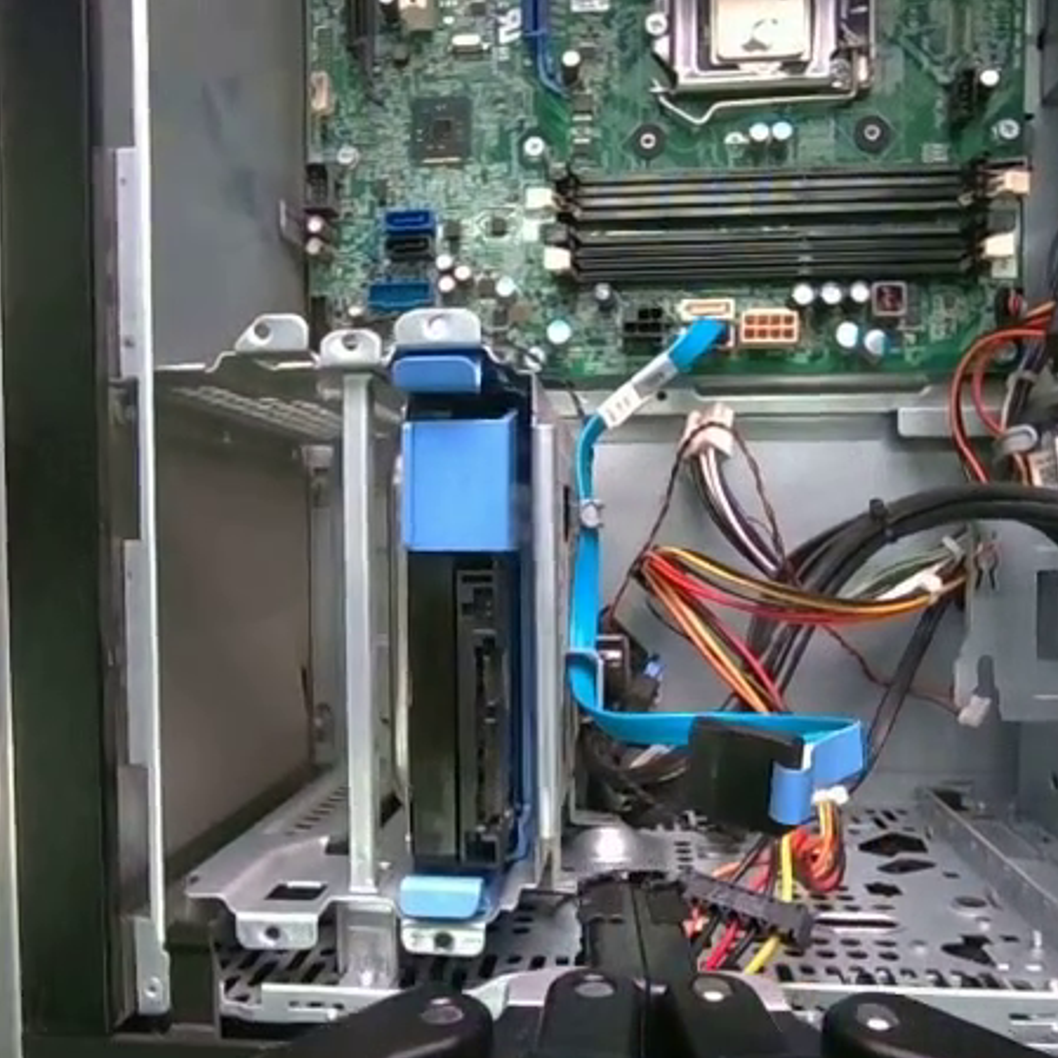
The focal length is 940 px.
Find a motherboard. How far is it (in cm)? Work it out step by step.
Position in the image: (594, 170)
Edges: (307, 189), (1023, 189)
Size in pixels = 1023 - 307 = 716 px
True size ~ 23.4 cm
Depth = focal length * true size / size in pixels = 940 * 23.4 / 716 = 30.7 cm
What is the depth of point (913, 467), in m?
0.324
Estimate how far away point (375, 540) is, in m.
0.193
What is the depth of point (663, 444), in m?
0.328
